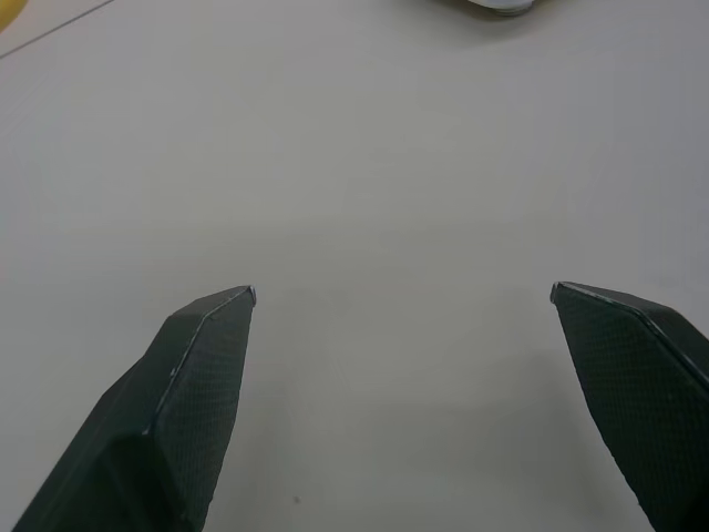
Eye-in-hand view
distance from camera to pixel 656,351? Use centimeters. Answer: 6.6
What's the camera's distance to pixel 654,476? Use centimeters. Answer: 6.8
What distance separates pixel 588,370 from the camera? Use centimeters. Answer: 8.8
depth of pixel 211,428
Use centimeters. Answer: 7.2
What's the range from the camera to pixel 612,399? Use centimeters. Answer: 7.9
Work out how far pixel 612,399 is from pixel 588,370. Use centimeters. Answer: 0.9
